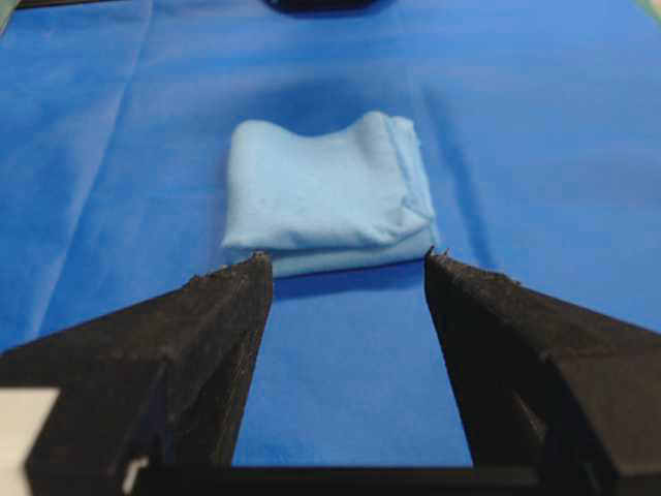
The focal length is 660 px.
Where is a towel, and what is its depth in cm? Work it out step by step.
Pixel: (327, 193)
Opposite edges: (227, 201), (428, 187)
Size in the image = sqrt((428 - 227)^2 + (201 - 187)^2) = 201 px
Physical size ≈ 14.1 cm
Distance from the camera = focal length * physical size / size in the image = 660 * 14.1 / 201 = 46.3 cm
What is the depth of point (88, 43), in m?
0.701
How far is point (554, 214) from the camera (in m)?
0.450
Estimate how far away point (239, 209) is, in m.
0.430
